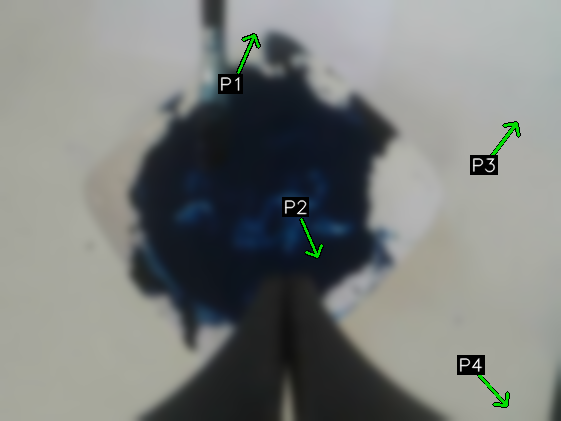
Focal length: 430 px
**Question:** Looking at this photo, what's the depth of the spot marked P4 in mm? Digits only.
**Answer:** 317

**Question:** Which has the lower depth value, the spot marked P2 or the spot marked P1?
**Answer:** spot marked P2

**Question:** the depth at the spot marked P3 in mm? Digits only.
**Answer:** 371

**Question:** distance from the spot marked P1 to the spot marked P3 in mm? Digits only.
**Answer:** 245

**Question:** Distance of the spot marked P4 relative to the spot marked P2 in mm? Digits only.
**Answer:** 172

